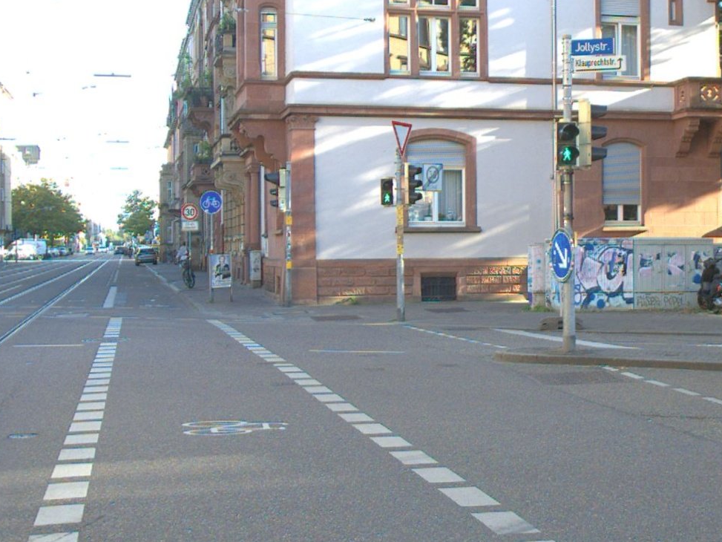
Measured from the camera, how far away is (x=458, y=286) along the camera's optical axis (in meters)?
31.5

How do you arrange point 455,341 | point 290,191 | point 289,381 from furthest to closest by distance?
point 290,191
point 455,341
point 289,381

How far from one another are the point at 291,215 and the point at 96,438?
21109mm

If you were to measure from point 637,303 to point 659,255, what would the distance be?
1191 mm

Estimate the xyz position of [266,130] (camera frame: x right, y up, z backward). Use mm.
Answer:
(-2516, 3577, -32161)

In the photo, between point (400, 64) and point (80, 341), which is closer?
point (80, 341)

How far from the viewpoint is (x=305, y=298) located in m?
30.6

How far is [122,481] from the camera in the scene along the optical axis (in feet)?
25.6

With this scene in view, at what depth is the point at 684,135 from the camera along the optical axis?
32024 millimetres

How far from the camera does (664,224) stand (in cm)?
3247

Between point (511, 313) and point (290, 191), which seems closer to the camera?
point (511, 313)

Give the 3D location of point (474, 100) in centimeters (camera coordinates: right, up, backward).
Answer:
(300, 431, -3153)

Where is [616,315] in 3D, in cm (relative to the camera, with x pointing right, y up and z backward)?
(565, -93, -2623)

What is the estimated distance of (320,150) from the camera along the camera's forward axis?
101 feet

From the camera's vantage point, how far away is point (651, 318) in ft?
82.5

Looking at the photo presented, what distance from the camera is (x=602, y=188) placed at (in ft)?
105

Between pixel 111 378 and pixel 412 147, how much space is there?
18.6m

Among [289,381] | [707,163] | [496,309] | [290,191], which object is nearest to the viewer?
[289,381]

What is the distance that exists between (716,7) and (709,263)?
9.33 meters

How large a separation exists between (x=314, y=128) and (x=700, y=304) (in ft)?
34.5

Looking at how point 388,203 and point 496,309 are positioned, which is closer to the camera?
point 388,203

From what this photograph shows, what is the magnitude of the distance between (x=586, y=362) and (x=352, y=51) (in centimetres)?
1750

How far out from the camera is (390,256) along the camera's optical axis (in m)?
31.2
